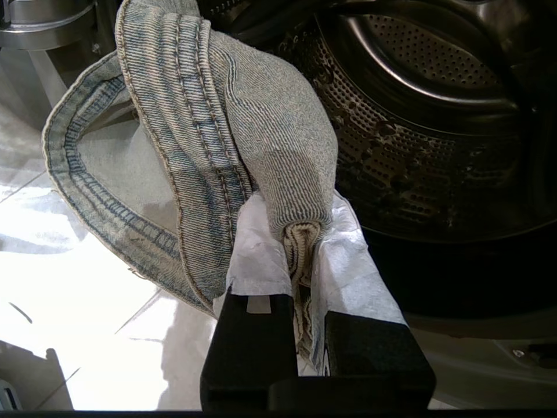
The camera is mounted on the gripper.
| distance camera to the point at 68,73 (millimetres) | 388 |
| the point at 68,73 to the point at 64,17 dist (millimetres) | 76 |
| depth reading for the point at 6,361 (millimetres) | 633 |
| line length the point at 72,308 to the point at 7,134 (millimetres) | 393 |
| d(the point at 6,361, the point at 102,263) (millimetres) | 228 |
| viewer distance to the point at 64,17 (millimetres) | 324 |
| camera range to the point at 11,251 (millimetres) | 692 |
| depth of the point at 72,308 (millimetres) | 695 |
